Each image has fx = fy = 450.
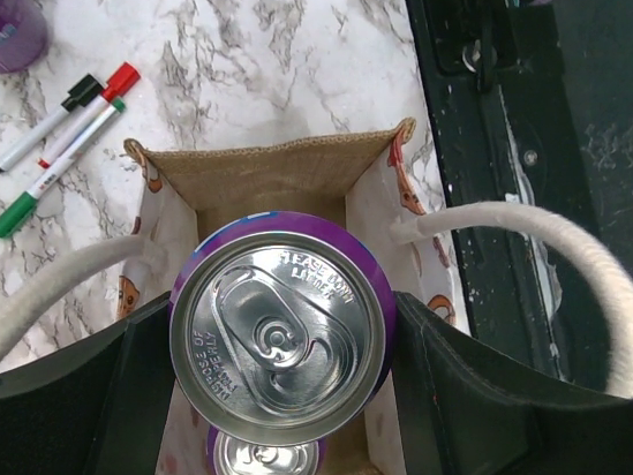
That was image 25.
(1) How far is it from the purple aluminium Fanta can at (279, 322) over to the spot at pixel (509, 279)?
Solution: 12 inches
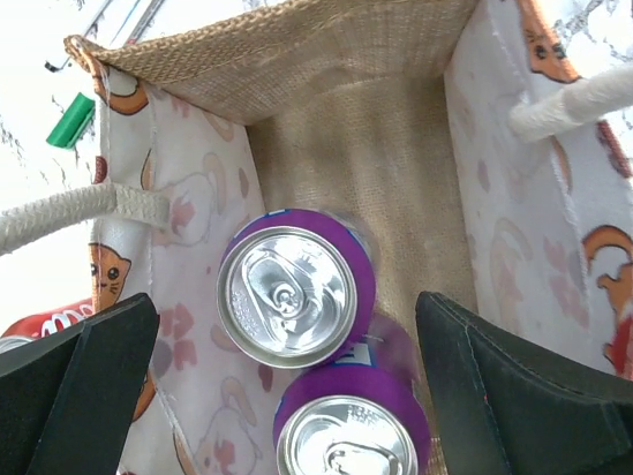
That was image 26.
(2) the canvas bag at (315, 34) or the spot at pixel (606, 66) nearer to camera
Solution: The canvas bag at (315, 34)
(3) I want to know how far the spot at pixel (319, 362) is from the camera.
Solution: 7 inches
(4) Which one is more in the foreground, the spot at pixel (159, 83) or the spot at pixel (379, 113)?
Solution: The spot at pixel (159, 83)
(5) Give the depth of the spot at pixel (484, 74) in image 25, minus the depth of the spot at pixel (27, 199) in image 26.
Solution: 3 inches
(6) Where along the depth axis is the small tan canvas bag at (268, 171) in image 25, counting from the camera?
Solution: 10 inches
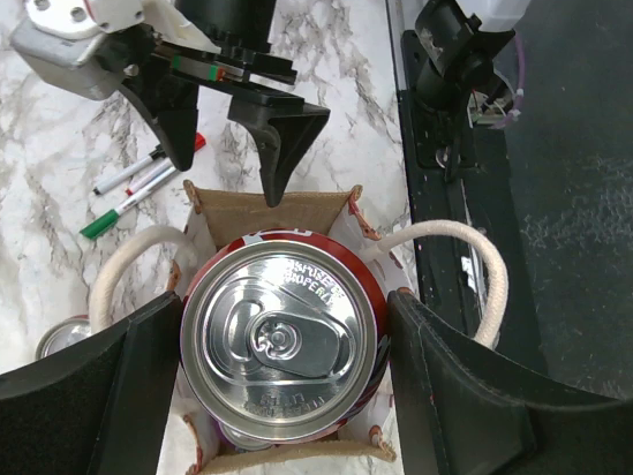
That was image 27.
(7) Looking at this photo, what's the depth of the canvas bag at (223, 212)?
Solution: 15 inches
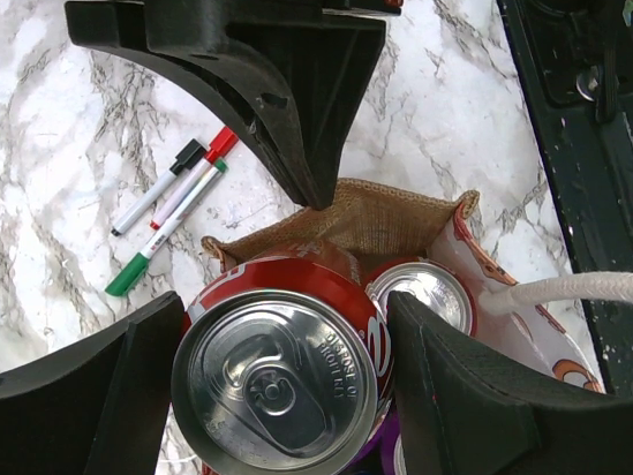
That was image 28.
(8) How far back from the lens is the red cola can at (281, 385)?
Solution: 4 inches
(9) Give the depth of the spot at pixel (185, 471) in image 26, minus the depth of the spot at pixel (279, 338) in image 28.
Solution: 2 inches
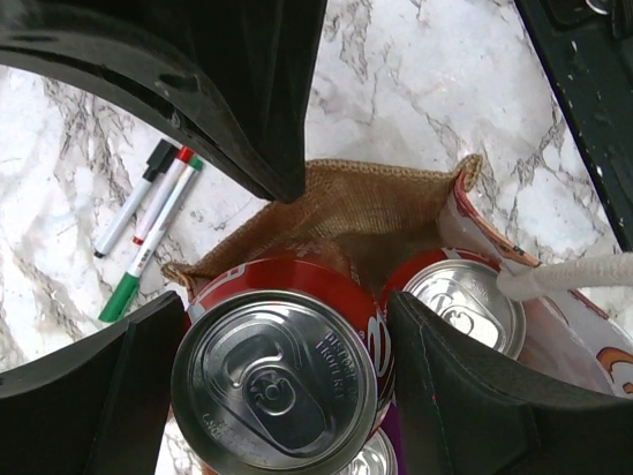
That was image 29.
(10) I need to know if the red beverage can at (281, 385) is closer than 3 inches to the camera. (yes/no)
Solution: No
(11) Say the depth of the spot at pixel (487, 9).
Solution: 13 inches
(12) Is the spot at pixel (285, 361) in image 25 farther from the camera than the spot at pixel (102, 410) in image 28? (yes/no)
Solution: Yes
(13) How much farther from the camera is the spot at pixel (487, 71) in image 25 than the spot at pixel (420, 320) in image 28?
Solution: 11 inches
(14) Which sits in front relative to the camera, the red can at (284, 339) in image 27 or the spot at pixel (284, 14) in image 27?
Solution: The red can at (284, 339) in image 27
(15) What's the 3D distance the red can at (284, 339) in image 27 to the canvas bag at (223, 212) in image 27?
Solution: 10 inches
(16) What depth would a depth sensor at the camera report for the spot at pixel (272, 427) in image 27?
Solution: 5 inches
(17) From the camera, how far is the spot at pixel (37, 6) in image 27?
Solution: 7 inches
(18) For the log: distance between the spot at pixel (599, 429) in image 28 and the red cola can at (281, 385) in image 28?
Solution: 3 inches
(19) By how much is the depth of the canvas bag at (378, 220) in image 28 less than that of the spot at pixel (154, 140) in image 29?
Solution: 4 inches
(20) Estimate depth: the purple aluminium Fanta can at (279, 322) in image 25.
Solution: 4 inches
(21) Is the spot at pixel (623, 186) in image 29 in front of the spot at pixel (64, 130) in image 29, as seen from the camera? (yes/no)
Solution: Yes
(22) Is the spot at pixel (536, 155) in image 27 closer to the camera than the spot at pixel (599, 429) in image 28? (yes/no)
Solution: No
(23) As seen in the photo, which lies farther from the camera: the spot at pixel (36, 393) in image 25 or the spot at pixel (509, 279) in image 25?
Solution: The spot at pixel (509, 279) in image 25
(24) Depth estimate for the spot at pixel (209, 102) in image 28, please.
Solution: 6 inches
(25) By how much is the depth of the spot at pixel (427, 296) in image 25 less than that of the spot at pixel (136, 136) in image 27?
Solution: 11 inches
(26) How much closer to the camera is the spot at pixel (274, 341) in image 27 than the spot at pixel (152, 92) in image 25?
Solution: 10 inches
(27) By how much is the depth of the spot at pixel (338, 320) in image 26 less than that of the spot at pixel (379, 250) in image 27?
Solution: 7 inches
